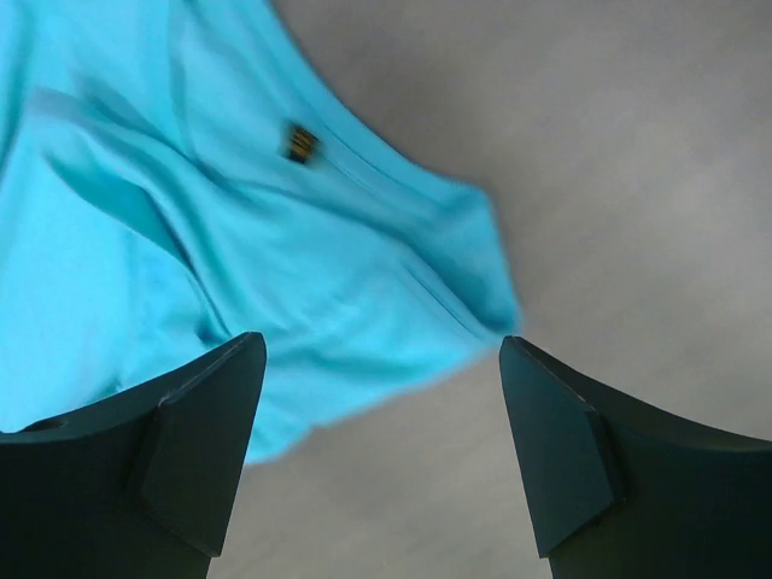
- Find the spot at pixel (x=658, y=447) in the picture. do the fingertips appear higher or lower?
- higher
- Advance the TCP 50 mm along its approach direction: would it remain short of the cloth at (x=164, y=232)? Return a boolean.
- true
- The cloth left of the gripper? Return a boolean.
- true
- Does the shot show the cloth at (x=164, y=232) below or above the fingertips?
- above
